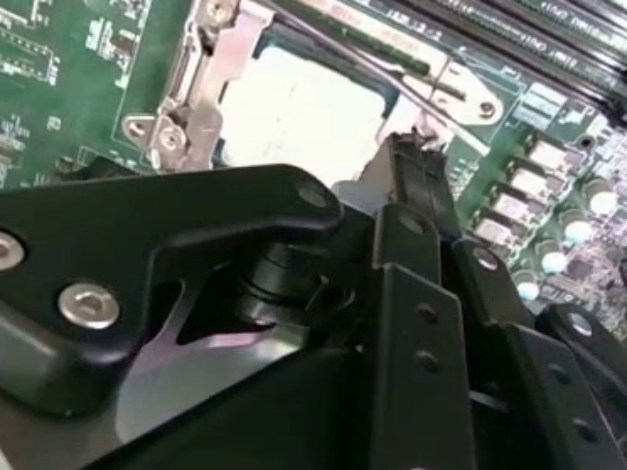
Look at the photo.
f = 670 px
Input: Which is closer to where the photo was taken from, the surface at (93, 122) or the surface at (602, 112)?
Output: The surface at (602, 112)
Input: Do you think the surface at (140, 49) or the surface at (336, 233) is closer to the camera?
Output: The surface at (336, 233)
Input: Distance between the surface at (336, 233) and the surface at (93, 122) please
A rough figure will do. Don't use digits.
Output: Thirteen centimetres
Input: Camera distance of the surface at (218, 16)? A rough figure will do. Don't use digits.
Output: Eighteen centimetres
Input: Which is more close to camera, the surface at (582, 26) or the surface at (216, 197)?
Output: The surface at (216, 197)
Input: How far is the surface at (140, 49) from the surface at (602, 112)? A rough figure will do. Don't use digits.
Output: Fourteen centimetres
Input: how far away is the surface at (582, 26) from the surface at (218, 16)
A rough figure will do. Don't use digits.
Output: Ten centimetres
